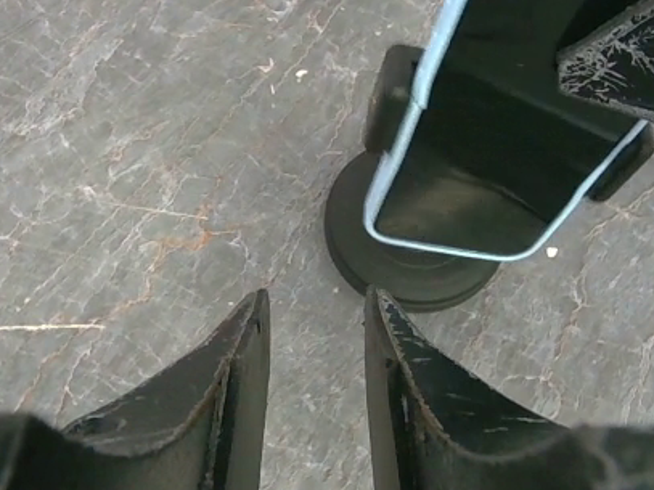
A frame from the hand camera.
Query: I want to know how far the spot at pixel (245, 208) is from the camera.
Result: ~15.6 inches
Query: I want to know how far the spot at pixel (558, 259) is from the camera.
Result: ~15.3 inches
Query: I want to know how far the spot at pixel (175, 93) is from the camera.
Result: ~16.7 inches
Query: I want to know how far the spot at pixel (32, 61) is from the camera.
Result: ~17.0 inches
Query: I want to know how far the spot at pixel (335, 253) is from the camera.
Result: ~14.8 inches
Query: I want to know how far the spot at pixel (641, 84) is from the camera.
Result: ~6.4 inches
